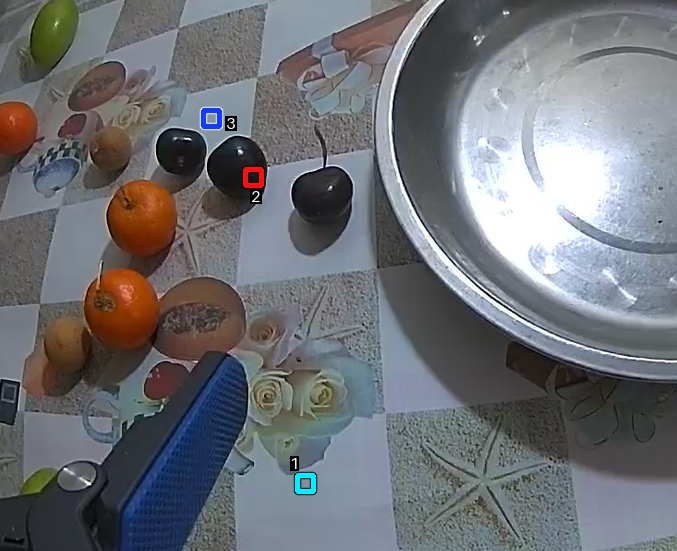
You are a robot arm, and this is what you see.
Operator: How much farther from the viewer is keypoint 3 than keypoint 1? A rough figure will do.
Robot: ~9cm
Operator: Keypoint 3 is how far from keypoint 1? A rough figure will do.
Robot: ~20cm
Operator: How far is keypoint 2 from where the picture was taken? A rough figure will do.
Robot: ~26cm
